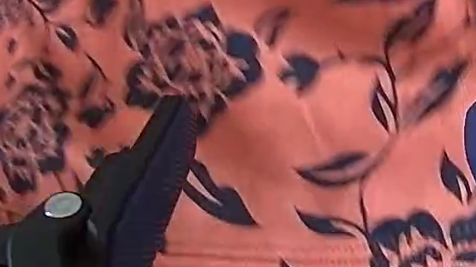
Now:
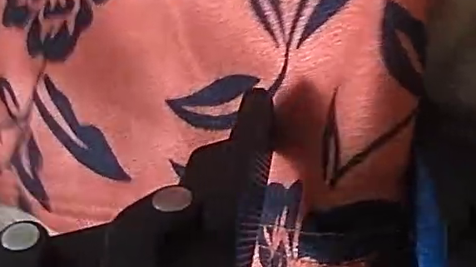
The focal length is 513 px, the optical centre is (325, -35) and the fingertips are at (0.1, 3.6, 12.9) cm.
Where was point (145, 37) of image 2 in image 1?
[278, 125]
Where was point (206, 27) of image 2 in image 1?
[335, 122]
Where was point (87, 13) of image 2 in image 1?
[221, 105]
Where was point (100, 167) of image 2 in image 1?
[230, 218]
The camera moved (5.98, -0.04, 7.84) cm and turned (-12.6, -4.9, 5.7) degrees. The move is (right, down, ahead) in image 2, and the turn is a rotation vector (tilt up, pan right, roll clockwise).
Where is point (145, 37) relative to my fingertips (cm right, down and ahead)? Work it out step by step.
Match in image 1: (278, 125)
Lens distortion: large, but it mostly cancels out here
Without the rotation = (278, 125) rotated by (12.6, 4.9, -5.7) degrees = (333, 9)
Disparity in x = 333 − 145 = 188 px
Pixels from centre = 333 − 325 = 8 px
Depth = (focal length × move right − pixels from centre × move ahead) / disparity = (513 × 5.98 − 8 × 7.84) / 188 = (3067.74 − 62.72) / 188 = 3005.02 / 188 = 16.0 cm
Right of the camera ≈ -5.9 cm
Down from the camera ≈ 2.3 cm
From the fingertips = (right, down, depth) − fingertips = (-5.9, 2.3, 16.0) − (0.1, 3.6, 12.9) = (-6.0, -1.3, 3.1) cm
Between the fingers? no
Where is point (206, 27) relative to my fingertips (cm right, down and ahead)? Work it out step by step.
Match in image 1: (335, 122)
Lens distortion: small
Without the rotation = (335, 122) rotated by (12.6, 4.9, -5.7) degrees = (387, 2)
Disparity in x = 387 − 206 = 181 px
Pixels from centre = 387 − 325 = 62 px
Depth = (focal length × move right − pixels from centre × move ahead) / disparity = (513 × 5.98 − 62 × 7.84) / 181 = (3067.74 − 486.08) / 181 = 2581.66 / 181 = 14.3 cm
Right of the camera = (x − centre x) × depth / focal length = (206 − 325) × 14.3 / 513 = -3.3 cm
Down from the camera = (y − centre y) × depth / focal length = (27 − (-35)) × 14.3 / 513 = 1.7 cm
From the fingertips = (right, down, depth) − fingertips = (-3.3, 1.7, 14.3) − (0.1, 3.6, 12.9) = (-3.4, -1.9, 1.4) cm
Between the fingers? no
